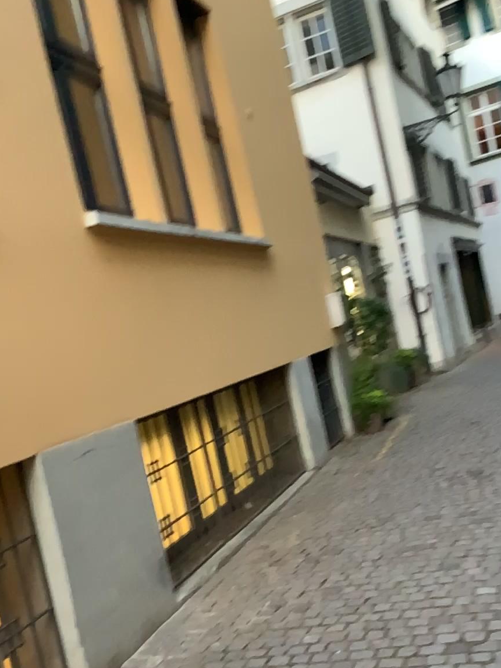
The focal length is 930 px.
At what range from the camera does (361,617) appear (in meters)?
4.12

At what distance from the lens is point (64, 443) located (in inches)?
166

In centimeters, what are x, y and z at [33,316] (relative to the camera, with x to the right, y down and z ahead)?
(-97, -8, 419)

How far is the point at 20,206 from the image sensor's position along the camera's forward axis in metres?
4.29

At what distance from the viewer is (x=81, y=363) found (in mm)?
4525

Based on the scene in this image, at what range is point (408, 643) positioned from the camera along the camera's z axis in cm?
370

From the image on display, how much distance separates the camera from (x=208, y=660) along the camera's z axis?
156 inches

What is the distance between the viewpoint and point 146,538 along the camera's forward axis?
4.82 m

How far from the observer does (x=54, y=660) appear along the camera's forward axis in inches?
155

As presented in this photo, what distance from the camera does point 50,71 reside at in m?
4.93
